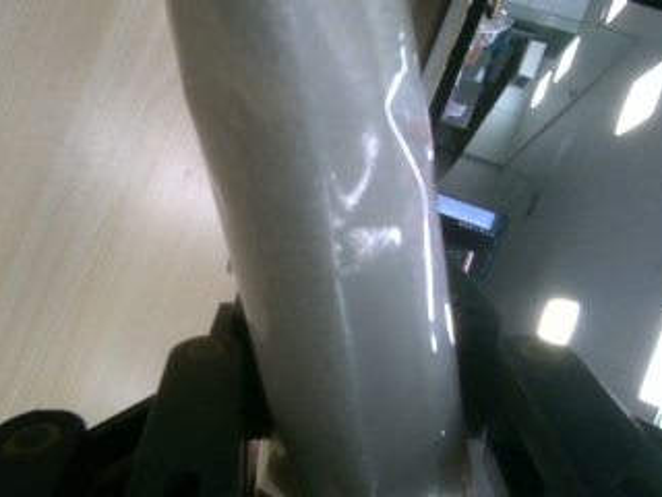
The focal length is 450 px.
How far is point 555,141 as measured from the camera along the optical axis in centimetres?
402.0

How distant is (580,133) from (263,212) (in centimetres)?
453.0

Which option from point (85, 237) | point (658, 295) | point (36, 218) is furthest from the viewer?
point (658, 295)

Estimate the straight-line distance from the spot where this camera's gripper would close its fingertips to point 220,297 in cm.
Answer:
44.7

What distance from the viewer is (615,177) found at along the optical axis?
356.4 centimetres

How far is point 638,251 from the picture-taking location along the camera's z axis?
3.235 m

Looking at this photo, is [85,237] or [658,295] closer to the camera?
[85,237]

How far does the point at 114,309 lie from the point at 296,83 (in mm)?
296

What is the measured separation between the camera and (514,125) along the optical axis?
3.959m

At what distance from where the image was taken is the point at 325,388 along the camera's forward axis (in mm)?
67

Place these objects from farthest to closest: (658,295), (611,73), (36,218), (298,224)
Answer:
(611,73) > (658,295) > (36,218) > (298,224)

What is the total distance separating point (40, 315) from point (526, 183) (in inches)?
169.62

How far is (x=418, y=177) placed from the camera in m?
0.066

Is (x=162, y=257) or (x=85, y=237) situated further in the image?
(x=162, y=257)

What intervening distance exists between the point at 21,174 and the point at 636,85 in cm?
444.6

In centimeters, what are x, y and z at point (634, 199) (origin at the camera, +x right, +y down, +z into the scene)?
(218.4, -35.2, 337.1)

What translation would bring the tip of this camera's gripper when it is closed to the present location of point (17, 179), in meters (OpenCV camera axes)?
(-0.138, -0.037, 0.073)

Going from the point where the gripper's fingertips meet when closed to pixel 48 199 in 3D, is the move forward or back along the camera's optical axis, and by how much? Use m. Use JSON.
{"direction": "forward", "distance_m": 0.095}

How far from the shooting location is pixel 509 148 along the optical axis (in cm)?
403.3

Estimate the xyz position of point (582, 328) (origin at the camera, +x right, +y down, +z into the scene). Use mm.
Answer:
(1906, 607, 3530)

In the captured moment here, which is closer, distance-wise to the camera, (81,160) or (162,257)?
(81,160)

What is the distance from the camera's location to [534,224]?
3.981m

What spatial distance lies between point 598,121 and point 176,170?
14.204 ft

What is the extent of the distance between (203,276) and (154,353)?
0.292 ft

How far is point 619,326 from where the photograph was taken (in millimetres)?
3294

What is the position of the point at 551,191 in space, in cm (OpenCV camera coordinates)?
(188.8, -49.0, 398.0)

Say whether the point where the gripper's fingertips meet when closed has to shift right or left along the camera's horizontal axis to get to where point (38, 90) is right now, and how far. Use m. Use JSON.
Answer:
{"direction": "left", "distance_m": 0.124}
